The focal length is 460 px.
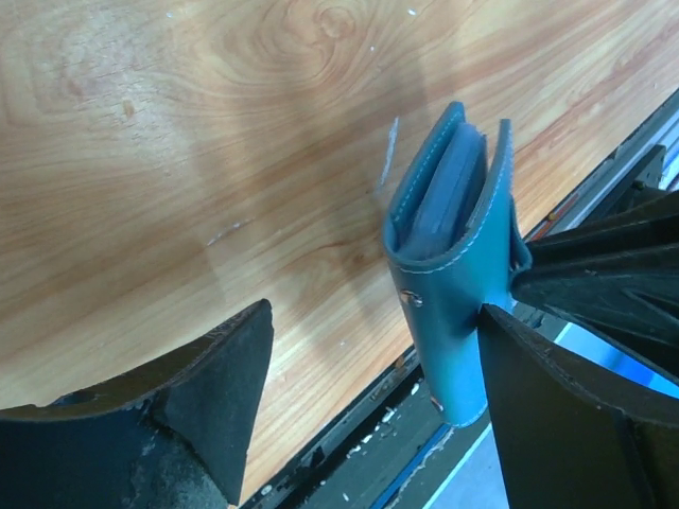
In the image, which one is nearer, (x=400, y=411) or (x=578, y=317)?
(x=578, y=317)

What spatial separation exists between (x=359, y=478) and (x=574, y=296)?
0.17 m

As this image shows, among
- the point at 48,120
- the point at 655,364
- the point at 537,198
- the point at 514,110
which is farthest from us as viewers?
the point at 537,198

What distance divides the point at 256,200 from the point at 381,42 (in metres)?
0.08

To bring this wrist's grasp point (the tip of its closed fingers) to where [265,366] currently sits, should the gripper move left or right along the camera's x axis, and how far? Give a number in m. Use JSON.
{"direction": "left", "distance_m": 0.033}

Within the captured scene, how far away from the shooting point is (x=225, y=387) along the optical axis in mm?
103

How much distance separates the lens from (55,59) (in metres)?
0.11

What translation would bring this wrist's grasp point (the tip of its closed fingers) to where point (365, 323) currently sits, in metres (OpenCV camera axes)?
(0.001, 0.014, 0.070)

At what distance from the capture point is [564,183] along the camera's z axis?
328 millimetres

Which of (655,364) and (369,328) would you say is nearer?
(655,364)

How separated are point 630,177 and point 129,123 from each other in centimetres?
44.2

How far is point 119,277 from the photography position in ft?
0.45

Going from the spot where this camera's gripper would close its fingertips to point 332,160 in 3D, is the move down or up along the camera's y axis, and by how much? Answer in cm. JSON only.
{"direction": "up", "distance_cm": 5.4}

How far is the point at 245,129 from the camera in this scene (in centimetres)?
14.7

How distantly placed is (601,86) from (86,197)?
0.34 metres

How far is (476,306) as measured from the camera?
0.14 m

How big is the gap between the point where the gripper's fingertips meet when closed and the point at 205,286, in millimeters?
56

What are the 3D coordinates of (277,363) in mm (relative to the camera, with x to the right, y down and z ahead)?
(-24, 44, 188)

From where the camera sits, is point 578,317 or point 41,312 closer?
point 41,312

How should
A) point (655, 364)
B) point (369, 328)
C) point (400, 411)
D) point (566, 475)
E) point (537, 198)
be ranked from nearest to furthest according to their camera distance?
point (566, 475), point (655, 364), point (369, 328), point (400, 411), point (537, 198)

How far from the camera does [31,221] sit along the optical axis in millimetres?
117

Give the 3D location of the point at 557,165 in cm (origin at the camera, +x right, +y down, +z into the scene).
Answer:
(15.3, -6.2, 30.8)

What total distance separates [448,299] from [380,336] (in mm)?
107

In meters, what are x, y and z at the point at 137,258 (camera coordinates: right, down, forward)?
(-0.058, 0.001, 0.137)

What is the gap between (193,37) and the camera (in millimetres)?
128

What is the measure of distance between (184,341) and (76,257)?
0.04m

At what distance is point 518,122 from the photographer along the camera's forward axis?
25.5 centimetres
